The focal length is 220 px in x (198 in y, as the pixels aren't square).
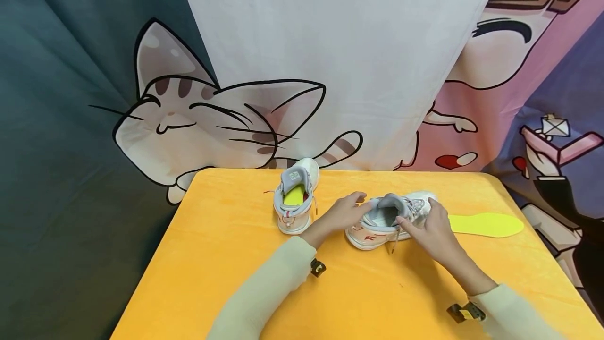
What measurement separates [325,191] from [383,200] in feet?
0.698

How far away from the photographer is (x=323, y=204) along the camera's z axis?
68.1 centimetres

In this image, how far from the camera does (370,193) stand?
692 millimetres

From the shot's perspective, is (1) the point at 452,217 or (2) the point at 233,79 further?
(1) the point at 452,217

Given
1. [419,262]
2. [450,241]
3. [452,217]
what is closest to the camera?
[450,241]

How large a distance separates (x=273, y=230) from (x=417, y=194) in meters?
0.417

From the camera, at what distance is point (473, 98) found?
1.689ft

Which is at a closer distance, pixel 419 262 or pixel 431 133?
pixel 419 262

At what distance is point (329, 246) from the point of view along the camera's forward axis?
0.578 metres

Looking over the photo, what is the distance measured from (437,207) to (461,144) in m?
0.289

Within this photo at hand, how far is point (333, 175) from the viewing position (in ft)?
2.456

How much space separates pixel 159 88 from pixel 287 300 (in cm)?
63.3

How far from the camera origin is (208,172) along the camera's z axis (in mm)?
769

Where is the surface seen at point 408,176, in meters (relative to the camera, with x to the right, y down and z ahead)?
(0.338, 0.023, 0.708)

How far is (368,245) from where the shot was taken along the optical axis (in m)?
0.541

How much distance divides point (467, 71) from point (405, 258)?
0.481 meters

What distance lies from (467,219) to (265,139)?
0.619m

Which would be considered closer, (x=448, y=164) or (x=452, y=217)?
(x=452, y=217)

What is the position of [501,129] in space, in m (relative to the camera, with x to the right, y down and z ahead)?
(0.495, -0.115, 0.549)

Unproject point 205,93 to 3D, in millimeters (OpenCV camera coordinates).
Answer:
(-241, -210, 539)

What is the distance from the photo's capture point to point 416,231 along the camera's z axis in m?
0.442

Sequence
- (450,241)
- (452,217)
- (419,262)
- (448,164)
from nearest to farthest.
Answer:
(450,241)
(419,262)
(452,217)
(448,164)

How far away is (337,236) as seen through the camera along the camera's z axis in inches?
23.25
